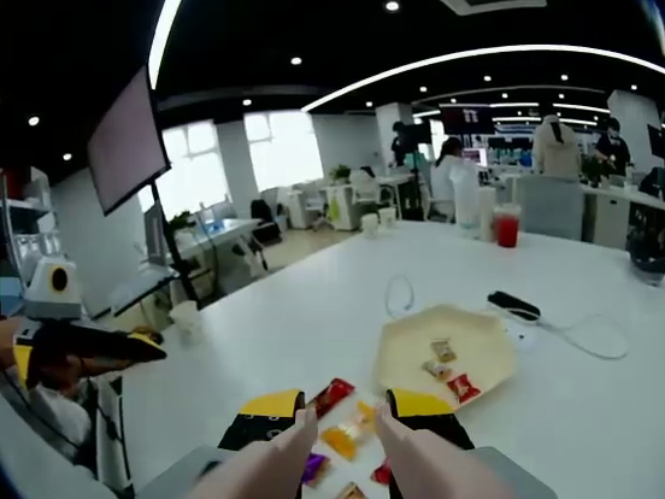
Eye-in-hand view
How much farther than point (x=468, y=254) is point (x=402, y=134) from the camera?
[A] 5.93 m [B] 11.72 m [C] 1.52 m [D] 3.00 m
D
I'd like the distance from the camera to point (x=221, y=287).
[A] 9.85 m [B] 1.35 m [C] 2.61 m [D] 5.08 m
C
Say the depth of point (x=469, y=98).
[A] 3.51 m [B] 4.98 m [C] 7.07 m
B
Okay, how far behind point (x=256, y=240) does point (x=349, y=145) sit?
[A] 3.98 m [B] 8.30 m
A
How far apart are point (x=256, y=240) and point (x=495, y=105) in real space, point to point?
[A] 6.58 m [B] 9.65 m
A
